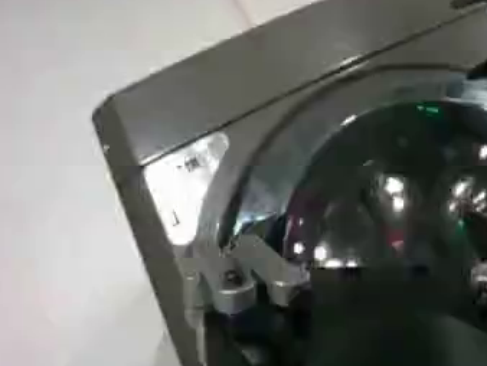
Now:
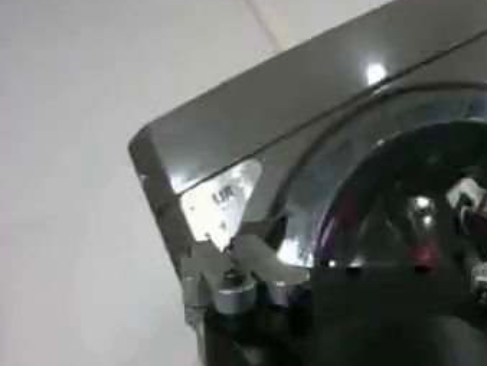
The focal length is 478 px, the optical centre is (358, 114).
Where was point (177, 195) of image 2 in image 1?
[141, 166]
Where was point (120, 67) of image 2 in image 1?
[91, 46]
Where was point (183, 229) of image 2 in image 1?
[147, 201]
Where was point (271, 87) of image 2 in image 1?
[243, 61]
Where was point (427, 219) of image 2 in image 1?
[398, 202]
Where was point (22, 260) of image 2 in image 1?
out of view
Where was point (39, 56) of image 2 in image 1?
[6, 32]
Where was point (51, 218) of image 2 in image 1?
[11, 198]
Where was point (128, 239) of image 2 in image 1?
[92, 223]
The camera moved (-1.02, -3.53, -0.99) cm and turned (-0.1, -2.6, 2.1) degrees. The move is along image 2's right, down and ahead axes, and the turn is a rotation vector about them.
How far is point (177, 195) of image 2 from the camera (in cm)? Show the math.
In image 1: (141, 166)
Lens distortion: small
With the camera's turn undone = (141, 166) rotated by (0.1, 2.6, -2.1) degrees = (169, 172)
Parallax in y = 172 - 195 = -23 px
Pixels from centre = 172 - 114 = 58 px
Depth = (focal length * move down - pixels from centre * move ahead) / parallax = (478 * (-3.53) - 58 * (-0.99)) / (-23) = (-1687.34 - (-57.42)) / (-23) = -1629.92 / (-23) = 70.9 cm
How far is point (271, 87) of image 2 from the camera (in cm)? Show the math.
In image 1: (243, 61)
Lens distortion: small
With the camera's turn undone = (243, 61) rotated by (0.1, 2.6, -2.1) degrees = (264, 64)
Parallax in y = 64 - 87 = -23 px
Pixels from centre = 64 - 114 = -50 px
Depth = (focal length * move down - pixels from centre * move ahead) / parallax = (478 * (-3.53) - (-50) * (-0.99)) / (-23) = (-1687.34 - 49.5) / (-23) = -1736.84 / (-23) = 75.5 cm
